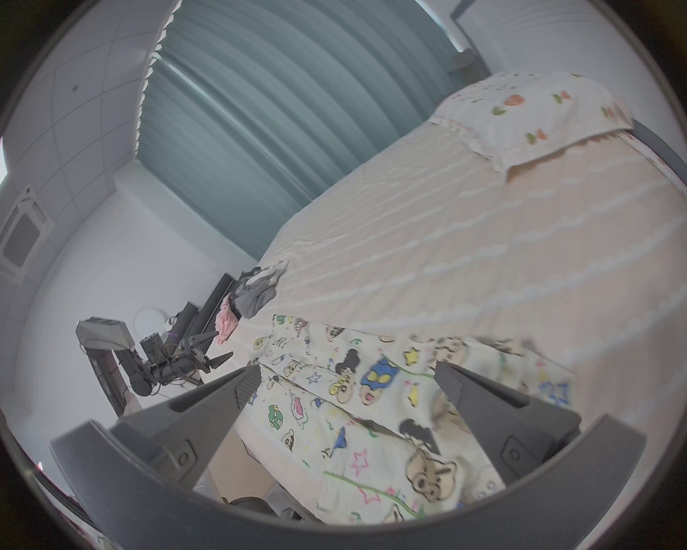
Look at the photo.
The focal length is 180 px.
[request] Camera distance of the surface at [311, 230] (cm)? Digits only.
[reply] 88.6
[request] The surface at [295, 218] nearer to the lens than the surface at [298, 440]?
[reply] No
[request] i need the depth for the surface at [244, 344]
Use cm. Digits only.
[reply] 61.7
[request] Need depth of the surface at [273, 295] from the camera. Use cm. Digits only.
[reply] 68.3
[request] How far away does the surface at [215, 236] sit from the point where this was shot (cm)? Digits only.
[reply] 237.6
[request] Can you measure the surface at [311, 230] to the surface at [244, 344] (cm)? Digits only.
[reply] 58.6
